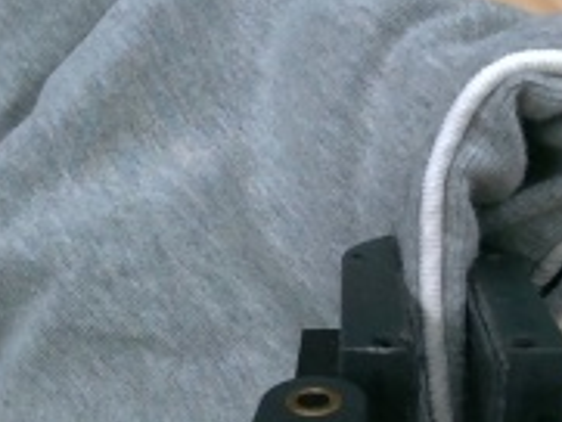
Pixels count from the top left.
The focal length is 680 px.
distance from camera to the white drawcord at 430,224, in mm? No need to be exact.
87 mm
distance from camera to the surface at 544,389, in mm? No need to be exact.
69 mm
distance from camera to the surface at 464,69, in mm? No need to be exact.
95 mm
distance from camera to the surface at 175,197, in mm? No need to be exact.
144 mm
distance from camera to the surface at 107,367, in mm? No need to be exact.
139 mm
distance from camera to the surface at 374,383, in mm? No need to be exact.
73 mm
